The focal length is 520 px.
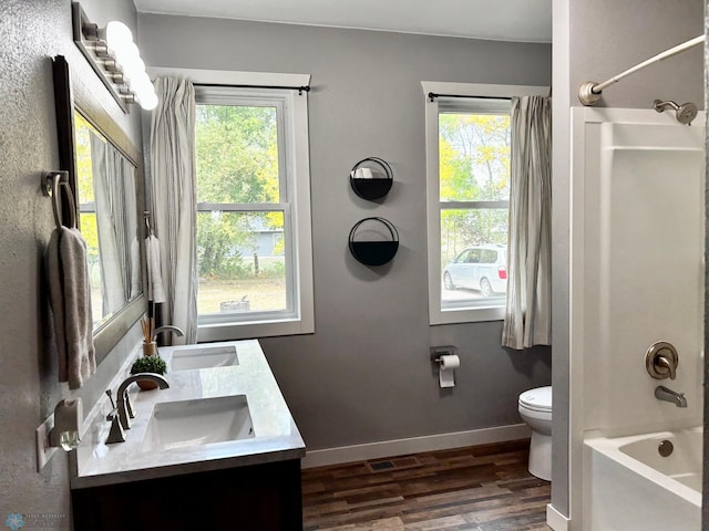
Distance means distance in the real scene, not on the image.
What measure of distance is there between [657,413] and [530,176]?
1.56 m

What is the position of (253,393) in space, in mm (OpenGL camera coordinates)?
(-351, -444, -1802)

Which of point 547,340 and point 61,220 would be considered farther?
point 547,340

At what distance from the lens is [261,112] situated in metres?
3.08

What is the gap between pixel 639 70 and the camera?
2.21m

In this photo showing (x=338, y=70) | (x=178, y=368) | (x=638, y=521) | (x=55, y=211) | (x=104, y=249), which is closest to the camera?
(x=55, y=211)

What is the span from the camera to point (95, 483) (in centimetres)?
123

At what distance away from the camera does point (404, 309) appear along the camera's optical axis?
325 centimetres

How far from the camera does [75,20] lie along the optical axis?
1386 mm

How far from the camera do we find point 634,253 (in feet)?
7.70

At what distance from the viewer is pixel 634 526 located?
2.05 m

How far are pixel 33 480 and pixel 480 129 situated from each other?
3.10 m

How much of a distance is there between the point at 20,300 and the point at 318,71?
2.43 m

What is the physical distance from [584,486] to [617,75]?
70.2 inches

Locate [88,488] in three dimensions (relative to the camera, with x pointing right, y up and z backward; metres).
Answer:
(-0.63, -0.53, -1.23)

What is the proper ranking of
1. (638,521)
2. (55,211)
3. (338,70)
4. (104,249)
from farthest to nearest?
(338,70) > (638,521) > (104,249) > (55,211)

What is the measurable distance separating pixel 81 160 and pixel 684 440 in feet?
8.81

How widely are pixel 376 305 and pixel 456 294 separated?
0.60 metres

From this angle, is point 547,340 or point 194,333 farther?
point 547,340

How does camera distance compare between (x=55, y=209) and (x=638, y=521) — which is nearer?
(x=55, y=209)

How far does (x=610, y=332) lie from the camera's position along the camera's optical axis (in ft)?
7.66

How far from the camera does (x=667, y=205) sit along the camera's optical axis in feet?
7.83

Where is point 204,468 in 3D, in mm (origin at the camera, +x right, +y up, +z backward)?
(-373, -505, -1292)
